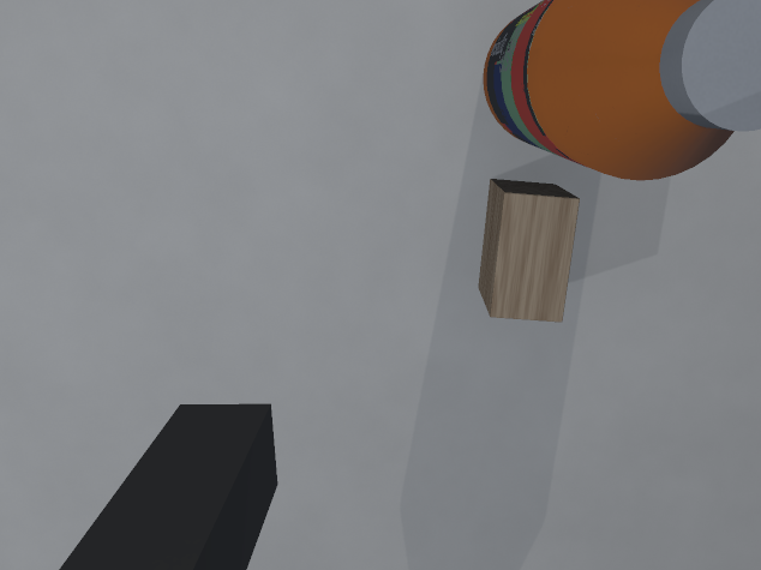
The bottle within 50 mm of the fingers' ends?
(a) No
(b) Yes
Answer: a
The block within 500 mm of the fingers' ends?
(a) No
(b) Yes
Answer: b
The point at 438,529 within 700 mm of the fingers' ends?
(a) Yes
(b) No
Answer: a
